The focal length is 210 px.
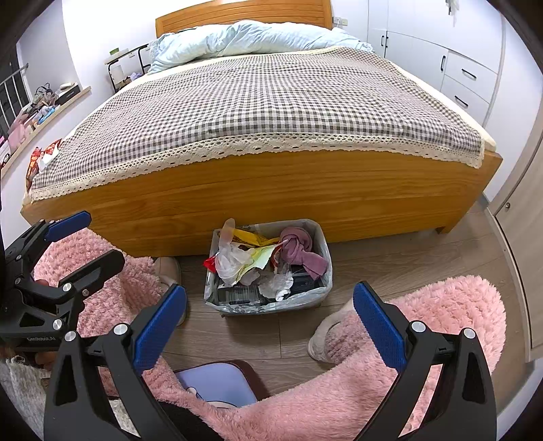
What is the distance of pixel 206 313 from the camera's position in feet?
1.900

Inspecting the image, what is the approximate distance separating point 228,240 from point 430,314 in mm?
400

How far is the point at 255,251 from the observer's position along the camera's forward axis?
439 mm

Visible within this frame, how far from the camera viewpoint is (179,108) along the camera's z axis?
0.374m

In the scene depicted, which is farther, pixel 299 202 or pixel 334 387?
pixel 299 202

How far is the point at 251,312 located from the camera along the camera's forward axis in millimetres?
399

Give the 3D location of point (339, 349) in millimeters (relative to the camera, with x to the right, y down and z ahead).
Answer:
(136, 244, 342)

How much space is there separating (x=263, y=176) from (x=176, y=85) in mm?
526

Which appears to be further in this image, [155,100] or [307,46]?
[307,46]

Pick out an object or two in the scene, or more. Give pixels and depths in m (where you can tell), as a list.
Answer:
- wooden bed (271, 190): 0.419 m
- small bin (271, 305): 0.408 m
- knotted mauve cloth (300, 248): 0.470 m
- crumpled clear plastic bag (231, 261)

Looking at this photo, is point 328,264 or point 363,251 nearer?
point 328,264

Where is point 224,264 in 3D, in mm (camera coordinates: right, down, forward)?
(-97, 84, 432)

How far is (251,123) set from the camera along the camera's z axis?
1.033 ft

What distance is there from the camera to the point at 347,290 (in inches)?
23.13

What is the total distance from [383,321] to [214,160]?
1.132ft

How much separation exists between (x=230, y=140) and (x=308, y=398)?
384mm

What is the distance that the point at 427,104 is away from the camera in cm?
38.6

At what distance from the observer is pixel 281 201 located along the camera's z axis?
44.7cm
